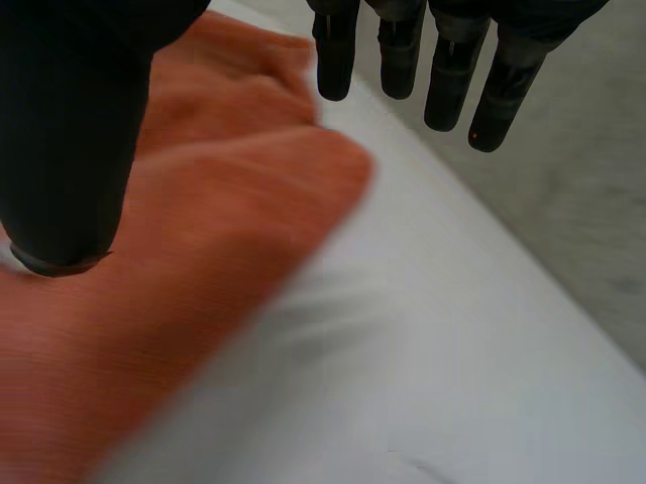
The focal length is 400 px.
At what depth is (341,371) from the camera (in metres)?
0.247

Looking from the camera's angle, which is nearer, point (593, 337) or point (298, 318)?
point (298, 318)

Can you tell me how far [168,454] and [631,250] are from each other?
66.1 centimetres

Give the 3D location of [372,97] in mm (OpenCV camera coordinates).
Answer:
(112, -297, 834)

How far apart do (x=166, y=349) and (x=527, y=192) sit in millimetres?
651

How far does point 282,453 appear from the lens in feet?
0.624

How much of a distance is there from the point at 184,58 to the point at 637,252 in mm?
658

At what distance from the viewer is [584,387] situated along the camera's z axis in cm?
41.9

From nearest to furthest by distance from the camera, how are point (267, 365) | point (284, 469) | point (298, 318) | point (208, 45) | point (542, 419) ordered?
point (284, 469), point (267, 365), point (298, 318), point (542, 419), point (208, 45)

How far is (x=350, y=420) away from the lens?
226 mm

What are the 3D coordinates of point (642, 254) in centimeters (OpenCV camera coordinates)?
(46.2, 2.3, 56.3)

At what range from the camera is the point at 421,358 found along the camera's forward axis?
299 mm

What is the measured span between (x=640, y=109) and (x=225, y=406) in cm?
67.7

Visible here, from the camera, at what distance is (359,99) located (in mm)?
751

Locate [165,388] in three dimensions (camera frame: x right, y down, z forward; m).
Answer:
(-0.071, 0.069, 0.182)

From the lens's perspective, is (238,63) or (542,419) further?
(238,63)

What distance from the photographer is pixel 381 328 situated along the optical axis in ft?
0.977

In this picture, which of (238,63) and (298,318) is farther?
(238,63)

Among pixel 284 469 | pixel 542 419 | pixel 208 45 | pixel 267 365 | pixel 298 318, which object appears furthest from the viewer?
pixel 208 45

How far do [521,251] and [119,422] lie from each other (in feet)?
2.090

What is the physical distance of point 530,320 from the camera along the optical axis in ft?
1.526

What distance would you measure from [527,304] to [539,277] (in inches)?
5.30

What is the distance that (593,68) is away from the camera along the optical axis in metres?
0.598
